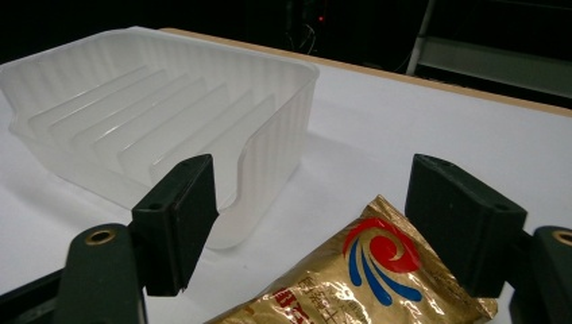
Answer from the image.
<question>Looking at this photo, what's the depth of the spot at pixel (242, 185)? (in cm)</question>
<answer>16.6 centimeters</answer>
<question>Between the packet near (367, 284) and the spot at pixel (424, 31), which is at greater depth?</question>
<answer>the spot at pixel (424, 31)</answer>
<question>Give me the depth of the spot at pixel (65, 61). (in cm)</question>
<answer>26.5 centimeters</answer>
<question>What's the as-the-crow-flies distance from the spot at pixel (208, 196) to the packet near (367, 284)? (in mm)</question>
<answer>115 millimeters</answer>
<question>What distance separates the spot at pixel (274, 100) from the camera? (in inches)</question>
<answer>10.3 inches</answer>
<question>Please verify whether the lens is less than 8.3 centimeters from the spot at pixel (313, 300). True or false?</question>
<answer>false</answer>
